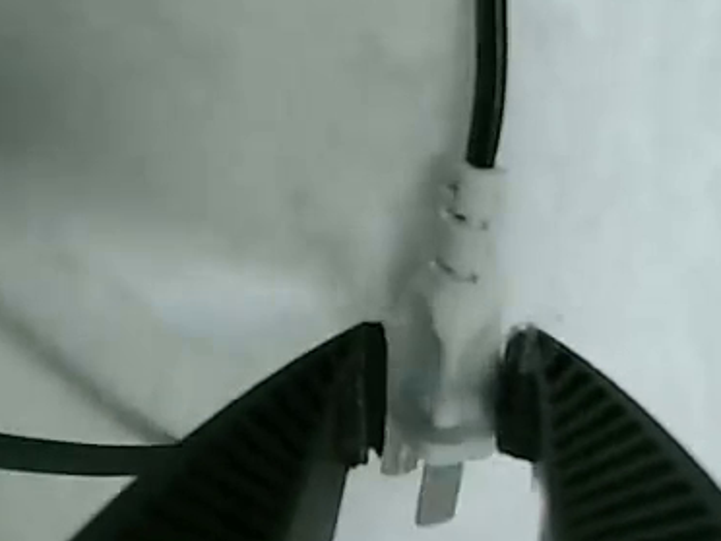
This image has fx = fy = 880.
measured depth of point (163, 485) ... 0.099 meters
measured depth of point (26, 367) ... 0.148 meters
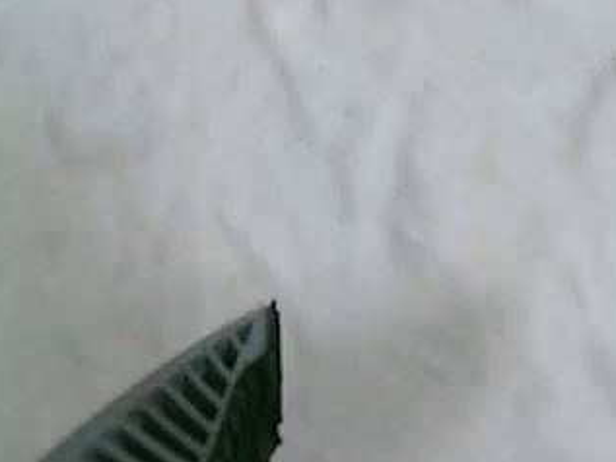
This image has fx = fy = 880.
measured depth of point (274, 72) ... 0.171 meters
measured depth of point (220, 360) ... 0.118 meters
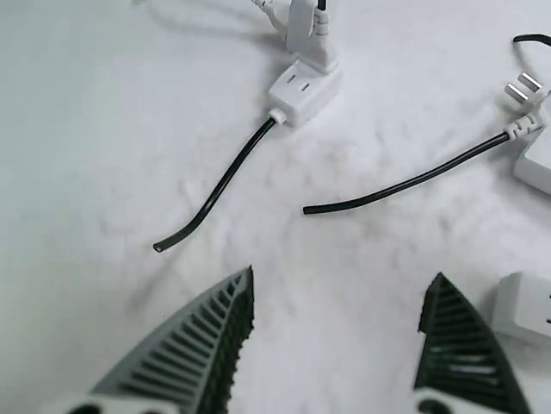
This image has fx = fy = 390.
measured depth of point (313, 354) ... 0.193 meters
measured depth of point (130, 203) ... 0.230 meters
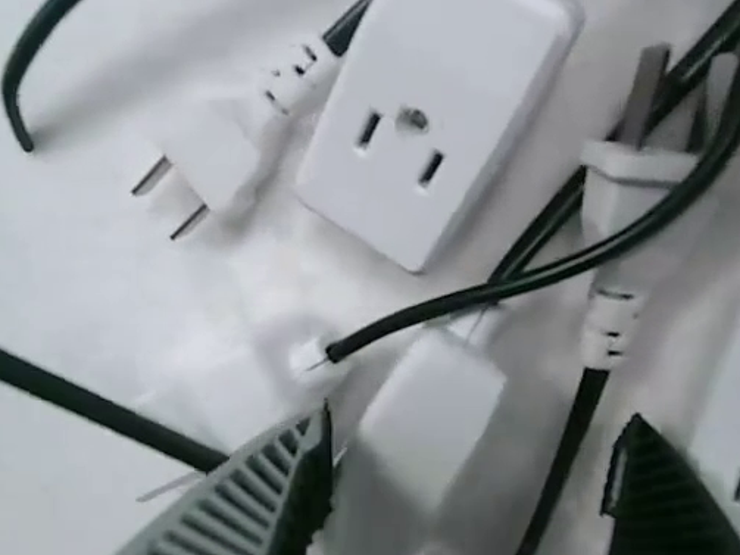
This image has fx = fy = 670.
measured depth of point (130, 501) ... 0.168 meters
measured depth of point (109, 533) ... 0.174 meters
